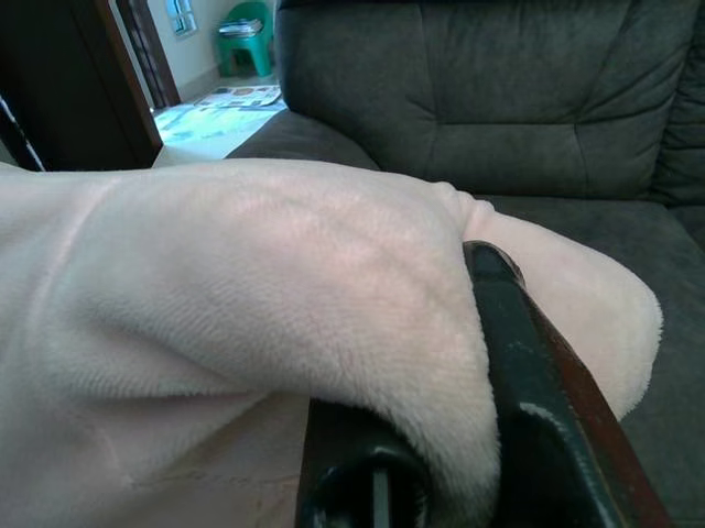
From the viewpoint of this photo, the plush near [253, 285] is 56 millimetres away.
Seen from the camera, the surface at [458, 59] lies at a depth of 733 millimetres.
The depth at the surface at [433, 96] is 759 millimetres.
The distance between the camera and the surface at [255, 409] comes out to 74 millimetres.
The surface at [595, 333] is at a depth of 92 millimetres.
